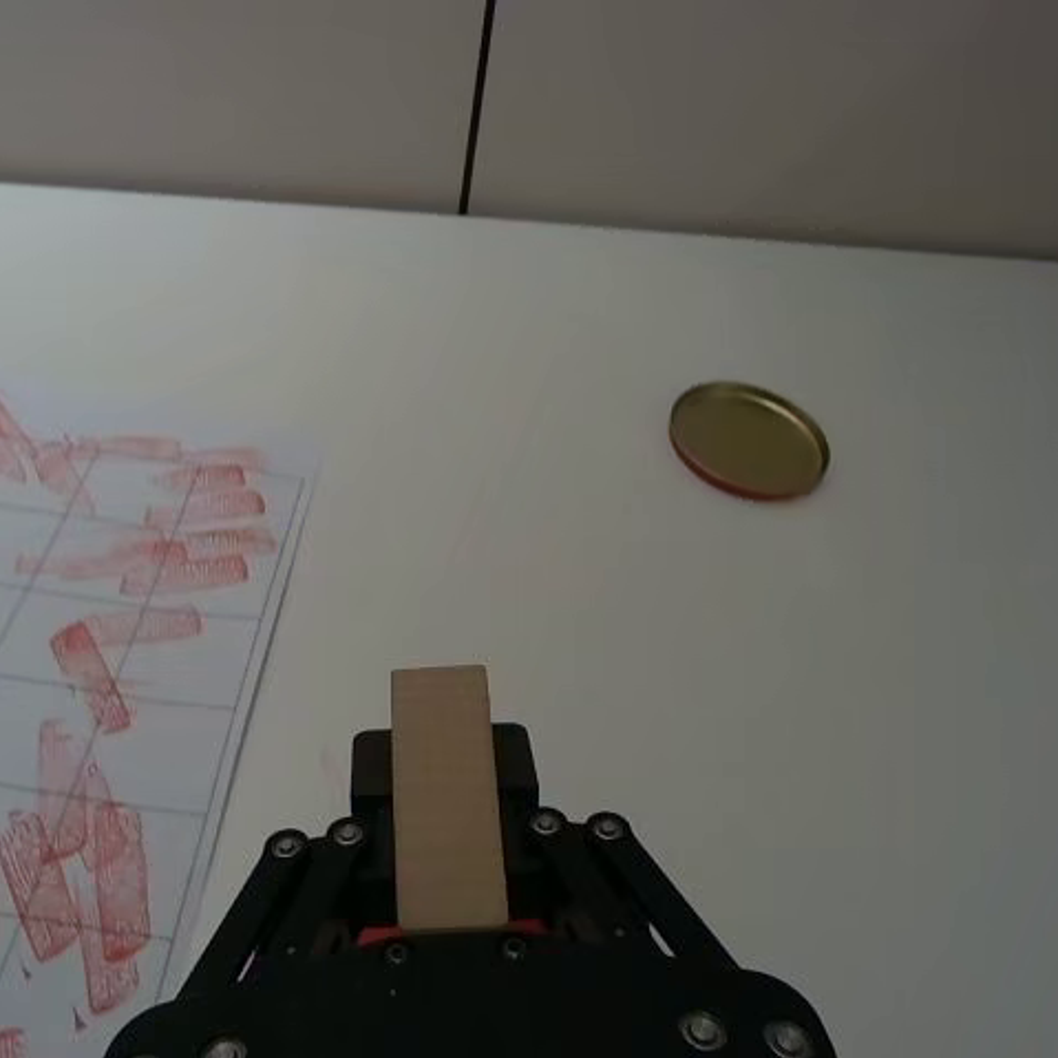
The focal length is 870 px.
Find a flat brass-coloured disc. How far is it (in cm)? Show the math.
Location: (749, 438)
Edges: (674, 404), (822, 478)
Size in the image = sqrt((822 - 674)^2 + (478 - 404)^2) = 165 px
True size: about 6.5 cm
Distance from the camera = focal length * true size / size in the image = 870 * 6.5 / 165 = 34.3 cm
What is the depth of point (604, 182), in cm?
44.7
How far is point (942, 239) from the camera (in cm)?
47.2
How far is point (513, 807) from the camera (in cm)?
15.2
